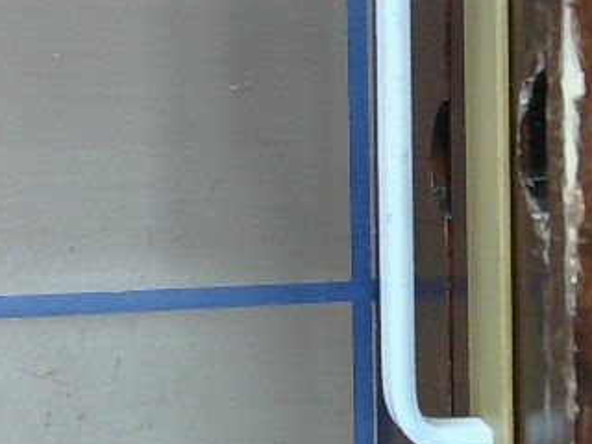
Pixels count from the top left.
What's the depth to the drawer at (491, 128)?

243 millimeters

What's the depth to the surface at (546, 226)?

220 millimeters

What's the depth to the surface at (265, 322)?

405 millimeters

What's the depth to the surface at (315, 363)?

408 millimeters

